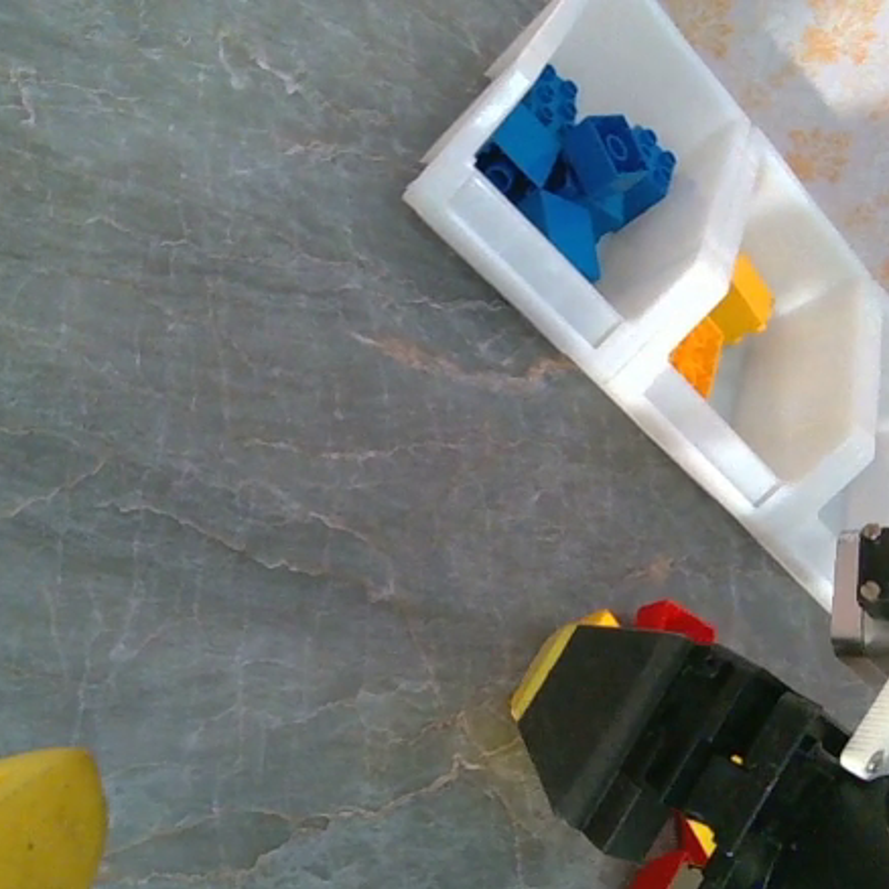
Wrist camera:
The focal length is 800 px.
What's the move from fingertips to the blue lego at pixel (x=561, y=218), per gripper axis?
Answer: Right: 3.1 centimeters, up: 2.4 centimeters, forward: 31.7 centimeters
